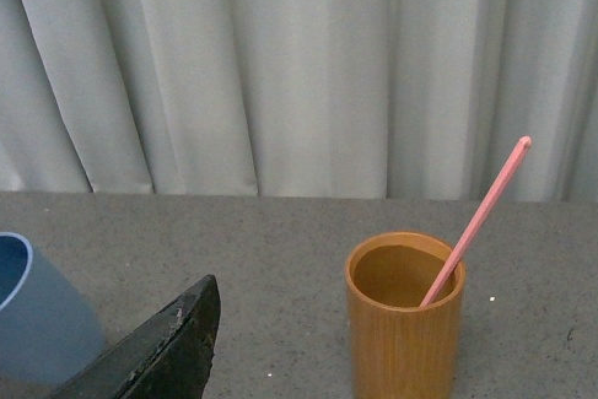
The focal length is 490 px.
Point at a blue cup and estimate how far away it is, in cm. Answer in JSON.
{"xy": [39, 332], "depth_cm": 33.0}
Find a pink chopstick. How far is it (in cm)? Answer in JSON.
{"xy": [508, 170], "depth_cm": 29.3}
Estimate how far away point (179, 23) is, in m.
0.52
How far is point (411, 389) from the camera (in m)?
0.34
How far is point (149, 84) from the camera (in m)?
0.59
